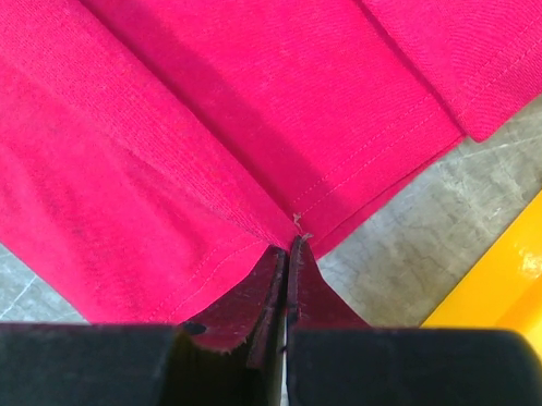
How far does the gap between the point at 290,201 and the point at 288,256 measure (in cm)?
5.6

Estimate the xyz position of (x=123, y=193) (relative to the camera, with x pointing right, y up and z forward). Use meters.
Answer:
(-0.062, 0.004, 0.187)

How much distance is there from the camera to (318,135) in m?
0.17

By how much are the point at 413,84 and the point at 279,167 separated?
0.06m

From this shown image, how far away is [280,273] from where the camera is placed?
0.11 metres

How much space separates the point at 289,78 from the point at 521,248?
11.4 centimetres

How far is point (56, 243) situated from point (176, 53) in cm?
9.7

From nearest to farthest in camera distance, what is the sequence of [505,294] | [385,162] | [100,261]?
[505,294]
[385,162]
[100,261]

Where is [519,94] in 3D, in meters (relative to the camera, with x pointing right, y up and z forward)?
(0.095, 0.042, 0.155)

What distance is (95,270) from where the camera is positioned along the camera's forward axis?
0.20 meters

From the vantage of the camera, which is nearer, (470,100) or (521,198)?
(470,100)

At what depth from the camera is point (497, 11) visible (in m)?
0.15

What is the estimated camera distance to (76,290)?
0.652 ft

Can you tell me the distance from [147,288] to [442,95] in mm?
151

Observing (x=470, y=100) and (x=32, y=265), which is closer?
(x=470, y=100)

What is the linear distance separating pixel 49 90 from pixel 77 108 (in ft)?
0.05

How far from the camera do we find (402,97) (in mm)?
166

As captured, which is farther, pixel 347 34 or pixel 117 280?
pixel 117 280

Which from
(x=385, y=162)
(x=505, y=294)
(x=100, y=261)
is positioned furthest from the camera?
(x=100, y=261)

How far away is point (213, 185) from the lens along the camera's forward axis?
0.547ft

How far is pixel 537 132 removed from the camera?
170mm

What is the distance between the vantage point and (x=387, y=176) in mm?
175

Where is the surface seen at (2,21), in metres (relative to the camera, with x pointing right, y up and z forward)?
(-0.095, 0.065, 0.158)
